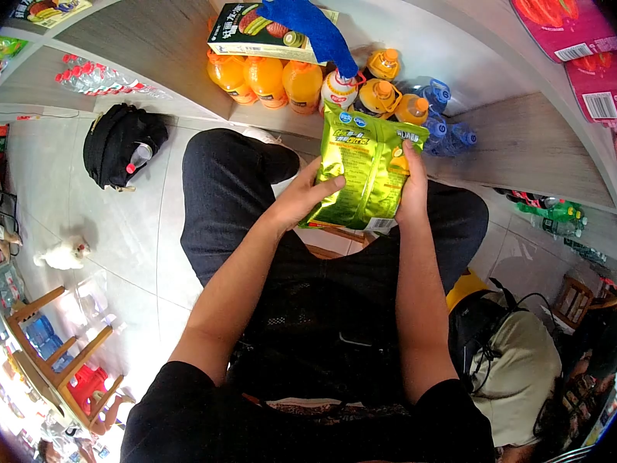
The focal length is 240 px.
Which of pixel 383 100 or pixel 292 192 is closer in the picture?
pixel 292 192

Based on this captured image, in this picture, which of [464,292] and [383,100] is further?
[464,292]

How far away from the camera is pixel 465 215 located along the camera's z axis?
0.36 metres

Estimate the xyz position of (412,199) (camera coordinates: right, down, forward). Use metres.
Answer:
(0.147, -0.044, 0.312)

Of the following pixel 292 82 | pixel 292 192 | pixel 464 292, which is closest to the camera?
pixel 292 192

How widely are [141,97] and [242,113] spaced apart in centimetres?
45.9

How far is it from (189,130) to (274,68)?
1.714 feet

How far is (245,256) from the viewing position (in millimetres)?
323

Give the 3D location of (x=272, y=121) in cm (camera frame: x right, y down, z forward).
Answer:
(-11.8, -36.1, 71.2)

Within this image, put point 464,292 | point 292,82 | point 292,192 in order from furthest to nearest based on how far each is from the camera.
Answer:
point 464,292
point 292,82
point 292,192

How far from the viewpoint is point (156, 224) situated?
0.87 metres

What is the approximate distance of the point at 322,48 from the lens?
1.023ft

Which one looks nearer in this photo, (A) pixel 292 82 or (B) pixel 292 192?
(B) pixel 292 192

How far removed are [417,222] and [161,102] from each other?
954mm

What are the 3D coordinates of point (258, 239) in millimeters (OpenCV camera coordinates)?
(-70, 11, 330)

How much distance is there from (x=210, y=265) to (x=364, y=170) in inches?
11.11

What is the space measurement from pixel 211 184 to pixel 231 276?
14.2cm

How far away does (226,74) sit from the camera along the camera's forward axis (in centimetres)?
45.1

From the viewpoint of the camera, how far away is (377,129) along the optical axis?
28.8 centimetres

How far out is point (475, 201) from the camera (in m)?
0.38

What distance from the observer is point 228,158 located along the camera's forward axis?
349 millimetres

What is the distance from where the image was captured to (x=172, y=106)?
2.350ft

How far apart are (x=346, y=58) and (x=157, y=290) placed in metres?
1.16
